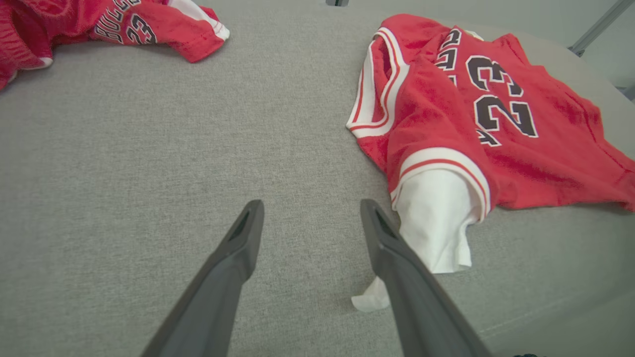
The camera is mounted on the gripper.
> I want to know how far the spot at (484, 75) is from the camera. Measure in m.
about 0.259 m
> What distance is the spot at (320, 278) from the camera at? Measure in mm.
about 169 mm
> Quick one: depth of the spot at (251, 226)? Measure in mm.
about 89 mm
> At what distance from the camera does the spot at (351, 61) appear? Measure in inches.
about 11.3 in
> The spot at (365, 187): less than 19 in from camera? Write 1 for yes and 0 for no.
1
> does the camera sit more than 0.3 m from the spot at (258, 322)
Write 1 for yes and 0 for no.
0
